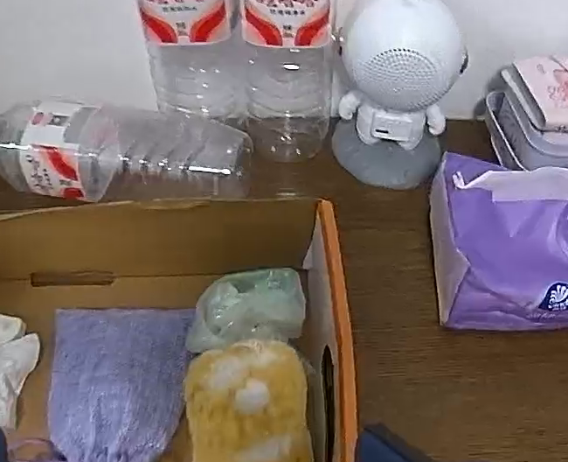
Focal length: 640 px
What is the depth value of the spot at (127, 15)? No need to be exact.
I'd estimate 0.44 m.
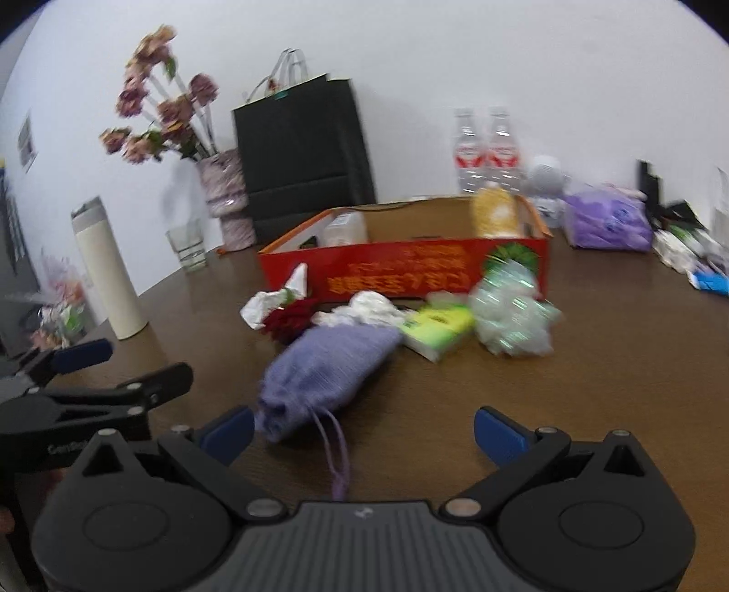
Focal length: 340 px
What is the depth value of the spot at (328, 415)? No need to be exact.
I'd estimate 0.24 m.
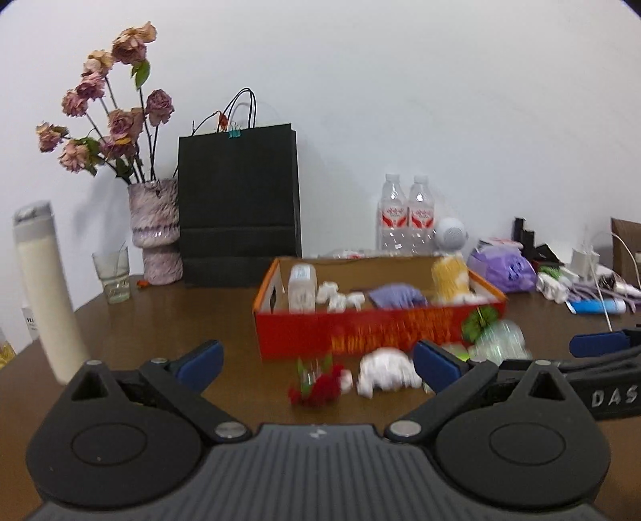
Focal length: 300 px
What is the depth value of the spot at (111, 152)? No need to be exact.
I'd estimate 0.45 m.
